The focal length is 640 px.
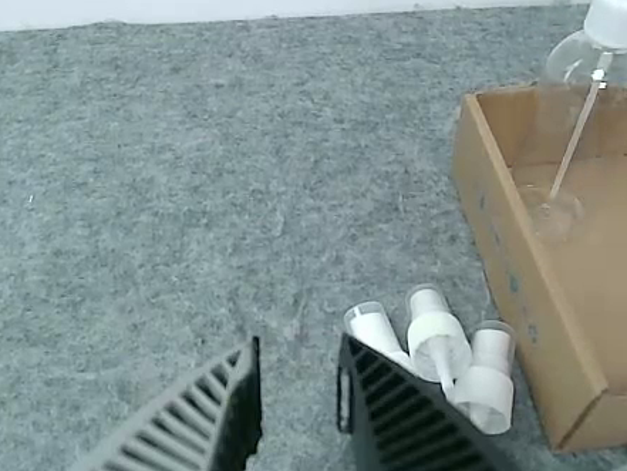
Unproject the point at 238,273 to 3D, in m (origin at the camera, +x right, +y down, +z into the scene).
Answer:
(-0.038, 0.019, 0.324)

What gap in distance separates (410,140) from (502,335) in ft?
0.50

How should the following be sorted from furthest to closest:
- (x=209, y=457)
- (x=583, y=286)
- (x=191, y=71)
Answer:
1. (x=191, y=71)
2. (x=583, y=286)
3. (x=209, y=457)

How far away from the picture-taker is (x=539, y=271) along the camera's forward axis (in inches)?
10.01

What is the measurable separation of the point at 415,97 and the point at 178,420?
0.35 metres

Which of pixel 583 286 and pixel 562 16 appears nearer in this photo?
pixel 583 286

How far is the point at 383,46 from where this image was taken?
453mm

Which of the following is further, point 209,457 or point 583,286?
point 583,286

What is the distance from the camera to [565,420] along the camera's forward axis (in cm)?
24.0

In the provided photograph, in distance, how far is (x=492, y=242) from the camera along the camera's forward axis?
0.31 metres

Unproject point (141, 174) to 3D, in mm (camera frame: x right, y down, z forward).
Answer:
(-100, -36, 379)

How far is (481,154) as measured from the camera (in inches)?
12.26

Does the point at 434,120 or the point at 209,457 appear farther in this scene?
the point at 434,120

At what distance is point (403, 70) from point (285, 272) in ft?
0.62

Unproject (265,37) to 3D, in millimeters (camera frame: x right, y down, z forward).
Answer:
(-34, -140, 461)

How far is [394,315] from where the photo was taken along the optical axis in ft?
1.00

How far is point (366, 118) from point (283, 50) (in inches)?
3.60

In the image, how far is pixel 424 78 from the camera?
1.408ft

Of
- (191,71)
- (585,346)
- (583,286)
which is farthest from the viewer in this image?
(191,71)

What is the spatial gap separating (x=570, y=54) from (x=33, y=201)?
0.29 m

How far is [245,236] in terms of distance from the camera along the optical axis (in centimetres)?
34.1

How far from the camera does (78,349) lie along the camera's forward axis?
0.980 feet

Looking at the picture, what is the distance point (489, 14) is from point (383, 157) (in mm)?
180
